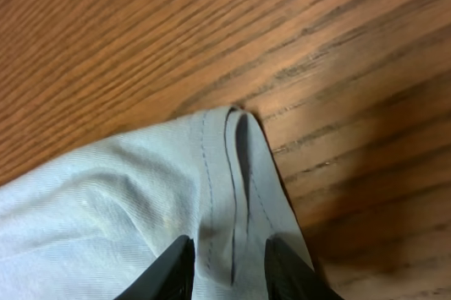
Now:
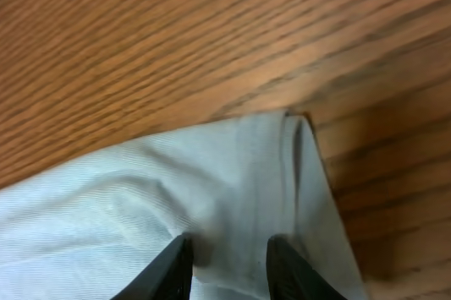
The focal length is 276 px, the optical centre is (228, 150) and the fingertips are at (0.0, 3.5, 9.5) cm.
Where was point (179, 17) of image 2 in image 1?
[138, 21]
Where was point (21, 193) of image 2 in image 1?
[11, 193]
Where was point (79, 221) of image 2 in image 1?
[61, 217]
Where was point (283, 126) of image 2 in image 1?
[226, 121]
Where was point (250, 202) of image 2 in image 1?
[204, 194]
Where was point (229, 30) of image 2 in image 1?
[183, 30]
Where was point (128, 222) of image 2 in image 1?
[101, 216]
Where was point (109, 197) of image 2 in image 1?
[83, 193]
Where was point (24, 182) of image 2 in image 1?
[13, 183]
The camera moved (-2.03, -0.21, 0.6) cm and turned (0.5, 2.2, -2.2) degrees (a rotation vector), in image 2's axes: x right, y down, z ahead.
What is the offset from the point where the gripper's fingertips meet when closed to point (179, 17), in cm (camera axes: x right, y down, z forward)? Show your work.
Match in image 1: (138, 21)
Lens distortion: small
Without the rotation = (138, 21) rotated by (-0.5, -2.2, 2.2) degrees = (132, 19)
Parallax in x = 132 - 179 = -47 px
Pixels from centre = 132 - 228 = -96 px
Depth = (focal length * move right - pixels from centre * move ahead) / parallax = (276 * (-2.03) - (-96) * 0.6) / (-47) = (-560.28 - (-57.6)) / (-47) = -502.68 / (-47) = 10.7 cm
Right of the camera = (x - centre x) * depth / focal length = (179 - 228) * 10.7 / 276 = -1.9 cm
Down from the camera = (y - centre y) * depth / focal length = (17 - 150) * 10.7 / 276 = -5.2 cm
From the fingertips = (right, down, depth) - fingertips = (-1.9, -5.2, 10.7) - (0.0, 3.5, 9.5) = (-1.9, -8.7, 1.2) cm
Between the fingers? no
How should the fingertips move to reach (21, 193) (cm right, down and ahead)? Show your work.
Match in image 1: (11, 193)
Lens distortion: small
Without the rotation = (11, 193) rotated by (-0.5, -2.2, 2.2) degrees = (-9, 188)
Parallax in x = -9 - 21 = -30 px
Pixels from centre = -9 - 228 = -237 px
Depth = (focal length * move right - pixels from centre * move ahead) / parallax = (276 * (-2.03) - (-237) * 0.6) / (-30) = (-560.28 - (-142.2)) / (-30) = -418.08 / (-30) = 13.9 cm
Right of the camera ~ -10.6 cm
Down from the camera ~ 2.2 cm
From the fingertips = (right, down, depth) - fingertips = (-10.6, 2.2, 13.9) - (0.0, 3.5, 9.5) = (-10.6, -1.3, 4.4) cm
Between the fingers? no
